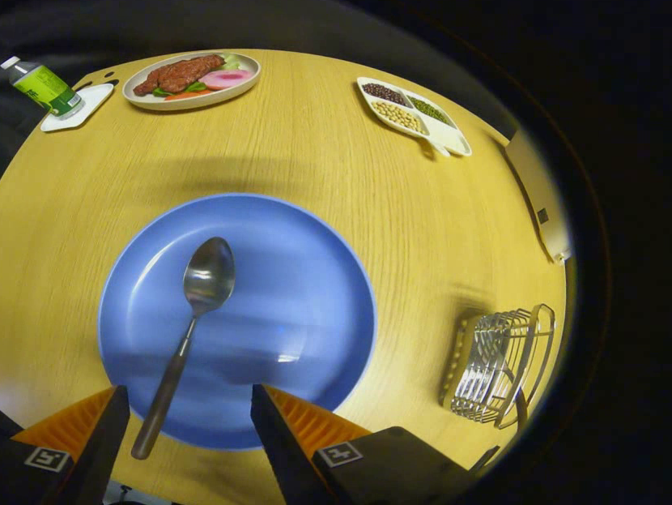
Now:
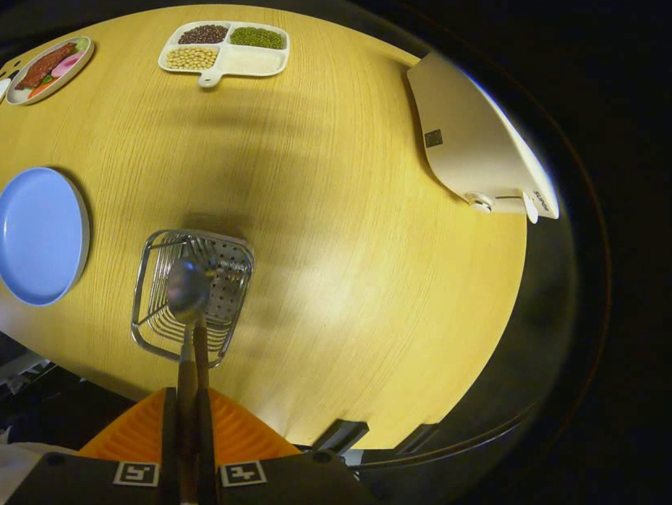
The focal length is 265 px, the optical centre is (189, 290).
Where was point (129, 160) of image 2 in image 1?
[392, 220]
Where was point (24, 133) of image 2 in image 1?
[164, 148]
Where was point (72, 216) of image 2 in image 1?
[323, 292]
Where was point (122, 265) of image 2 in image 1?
[400, 371]
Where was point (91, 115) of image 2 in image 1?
[305, 147]
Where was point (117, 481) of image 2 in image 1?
on the gripper
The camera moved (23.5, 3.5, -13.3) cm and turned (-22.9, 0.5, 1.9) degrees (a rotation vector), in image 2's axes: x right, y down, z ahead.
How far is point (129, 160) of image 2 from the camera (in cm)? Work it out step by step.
In image 1: (392, 220)
Lens distortion: too large to triangulate
Estimated depth ≈ 26.2 cm
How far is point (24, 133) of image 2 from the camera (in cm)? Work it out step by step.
In image 1: (164, 148)
Lens distortion: too large to triangulate
Estimated depth ≈ 29.6 cm
